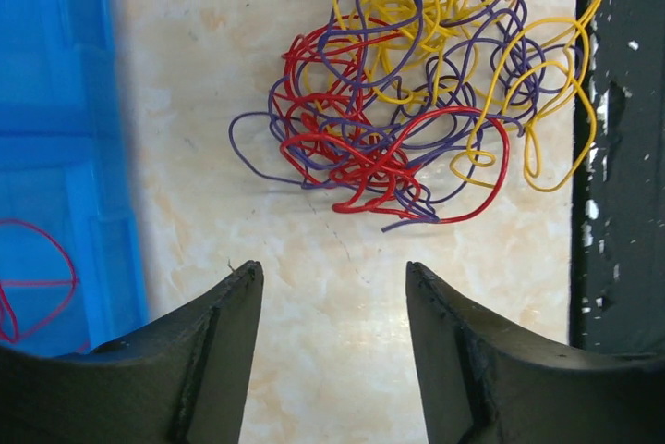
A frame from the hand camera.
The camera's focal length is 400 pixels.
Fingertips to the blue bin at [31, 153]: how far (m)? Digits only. 0.139
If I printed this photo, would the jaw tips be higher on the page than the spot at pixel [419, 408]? yes
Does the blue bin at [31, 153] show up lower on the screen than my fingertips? no
